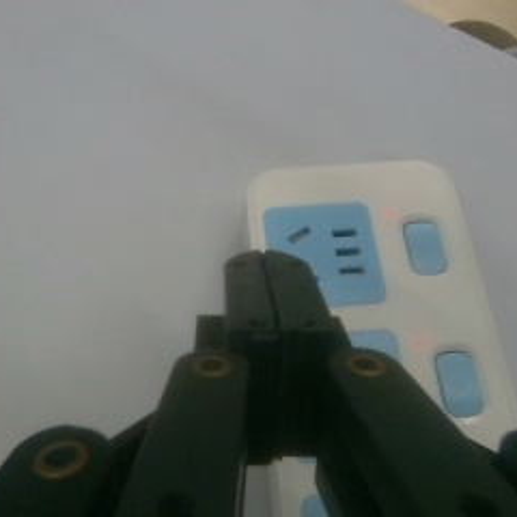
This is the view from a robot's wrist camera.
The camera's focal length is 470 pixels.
To approach the top blue socket from the side away from the blue rocker switch, do I come in from the left or right, in the camera view? Answer: left
Imagine arms parked at each side of the frame. Which arm, right or left, would need to stretch more to reach the blue rocker switch? Answer: left
If you covered the half of the photo that does show the power strip, which half would stay visible, right or left? Answer: left
Does the right side of the frame lie nearer to the power strip than the left side does? Answer: yes
